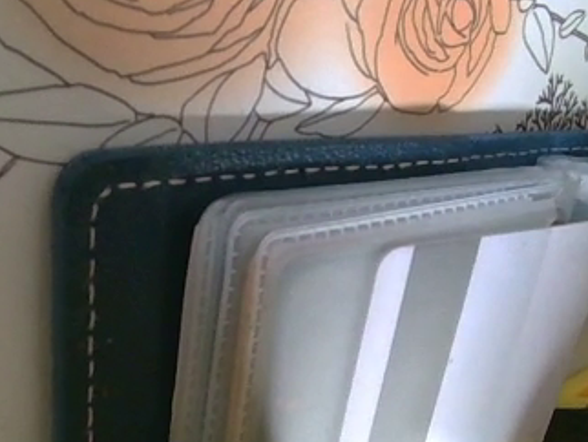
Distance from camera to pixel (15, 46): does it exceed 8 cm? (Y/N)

N

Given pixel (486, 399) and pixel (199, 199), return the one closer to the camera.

Pretty sure it's pixel (199, 199).

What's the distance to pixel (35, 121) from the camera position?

Somewhere near 6.4 cm.

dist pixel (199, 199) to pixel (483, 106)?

approx 5.0 cm

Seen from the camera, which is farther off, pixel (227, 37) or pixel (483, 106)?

It would be pixel (483, 106).

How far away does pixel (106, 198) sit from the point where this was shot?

The camera is 7.0 cm from pixel (106, 198).

